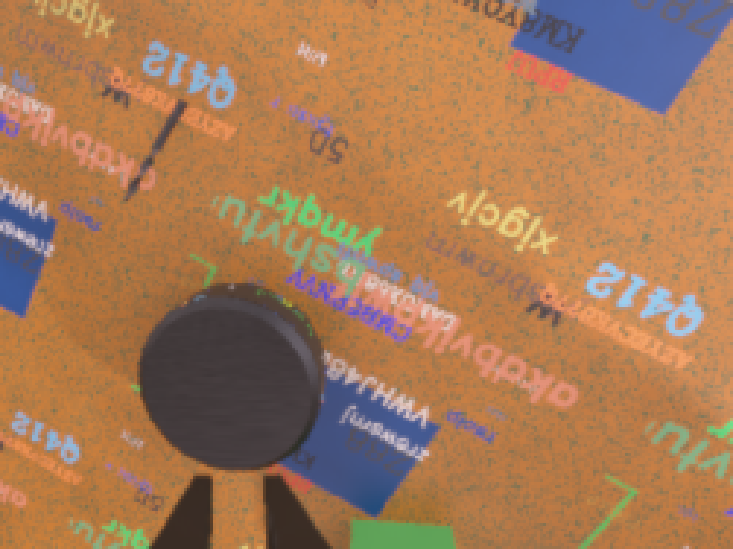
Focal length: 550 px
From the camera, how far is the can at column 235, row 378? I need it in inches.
9.2 inches

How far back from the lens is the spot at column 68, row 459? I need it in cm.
28.1 centimeters

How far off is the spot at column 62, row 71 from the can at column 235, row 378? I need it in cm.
16.5 centimeters

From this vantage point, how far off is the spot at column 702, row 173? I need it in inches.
9.9 inches

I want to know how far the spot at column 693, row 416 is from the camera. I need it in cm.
27.3 centimeters

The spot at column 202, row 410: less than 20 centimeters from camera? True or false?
False

